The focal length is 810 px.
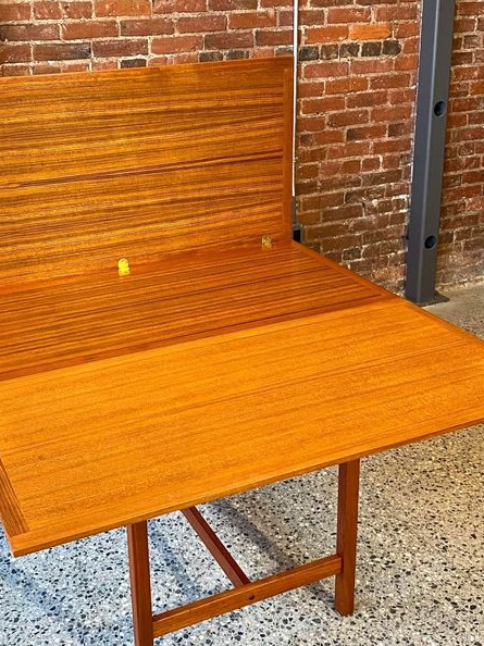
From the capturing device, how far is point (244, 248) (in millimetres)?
2327

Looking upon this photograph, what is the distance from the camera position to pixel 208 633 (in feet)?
6.26

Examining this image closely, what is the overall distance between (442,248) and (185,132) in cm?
193

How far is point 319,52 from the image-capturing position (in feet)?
10.3

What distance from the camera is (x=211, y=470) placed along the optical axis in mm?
1286

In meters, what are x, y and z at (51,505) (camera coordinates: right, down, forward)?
(-0.28, 0.27, 1.20)

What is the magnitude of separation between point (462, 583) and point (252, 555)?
53cm

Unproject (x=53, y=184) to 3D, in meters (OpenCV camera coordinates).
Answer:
(-0.49, -0.36, 2.05)

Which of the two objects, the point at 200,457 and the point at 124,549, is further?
the point at 124,549

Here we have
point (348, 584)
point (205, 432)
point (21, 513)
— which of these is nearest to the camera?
point (21, 513)

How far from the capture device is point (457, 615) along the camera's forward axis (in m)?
1.97

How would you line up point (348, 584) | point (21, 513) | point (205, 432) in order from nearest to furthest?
point (21, 513), point (205, 432), point (348, 584)

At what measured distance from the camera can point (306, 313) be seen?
1.87m

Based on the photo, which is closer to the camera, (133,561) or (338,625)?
(133,561)

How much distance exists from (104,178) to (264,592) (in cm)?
110

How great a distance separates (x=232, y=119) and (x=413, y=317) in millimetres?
800

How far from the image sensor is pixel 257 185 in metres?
2.32

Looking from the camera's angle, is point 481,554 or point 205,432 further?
point 481,554

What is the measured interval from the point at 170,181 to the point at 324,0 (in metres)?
1.33

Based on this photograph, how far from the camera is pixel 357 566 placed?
212 cm

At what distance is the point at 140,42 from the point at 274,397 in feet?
5.73

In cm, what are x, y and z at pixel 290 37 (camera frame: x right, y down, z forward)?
(19, -109, 305)

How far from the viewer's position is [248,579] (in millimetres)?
1966
